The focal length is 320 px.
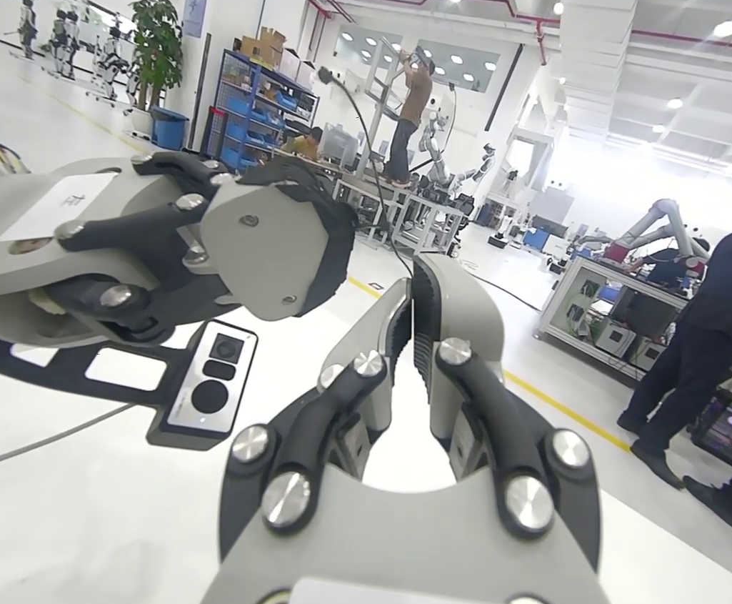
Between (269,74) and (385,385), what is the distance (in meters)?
5.453

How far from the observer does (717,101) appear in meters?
3.831

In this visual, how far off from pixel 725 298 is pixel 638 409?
899mm

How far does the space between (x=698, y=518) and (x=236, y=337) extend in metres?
2.491

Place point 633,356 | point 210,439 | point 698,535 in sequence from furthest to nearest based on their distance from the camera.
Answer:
point 633,356 > point 698,535 > point 210,439

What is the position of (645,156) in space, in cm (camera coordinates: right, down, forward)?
(512.2, -264.9, 492.2)

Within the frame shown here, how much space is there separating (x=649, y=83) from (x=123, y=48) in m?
8.011

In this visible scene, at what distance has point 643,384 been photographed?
1.965 m

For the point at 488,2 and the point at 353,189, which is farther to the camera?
the point at 488,2

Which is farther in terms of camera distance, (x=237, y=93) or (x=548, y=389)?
(x=237, y=93)

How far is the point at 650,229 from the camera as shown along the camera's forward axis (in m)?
2.841

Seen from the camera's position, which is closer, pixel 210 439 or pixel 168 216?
pixel 168 216

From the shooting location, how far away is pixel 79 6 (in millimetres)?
4730

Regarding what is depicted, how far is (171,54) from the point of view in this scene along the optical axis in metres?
4.459

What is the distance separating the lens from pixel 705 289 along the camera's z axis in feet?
5.274

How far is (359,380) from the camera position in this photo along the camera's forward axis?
0.270 ft

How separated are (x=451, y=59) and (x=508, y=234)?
3571 mm

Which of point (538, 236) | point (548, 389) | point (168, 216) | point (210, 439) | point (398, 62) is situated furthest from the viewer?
point (538, 236)

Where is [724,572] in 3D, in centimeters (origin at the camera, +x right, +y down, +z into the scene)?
(55.2, 41.6, 44.7)

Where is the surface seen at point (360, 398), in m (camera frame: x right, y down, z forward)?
(-0.001, 0.023, 0.080)

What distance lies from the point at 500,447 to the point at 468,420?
0.046ft

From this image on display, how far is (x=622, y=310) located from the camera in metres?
2.726

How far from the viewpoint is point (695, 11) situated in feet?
10.174
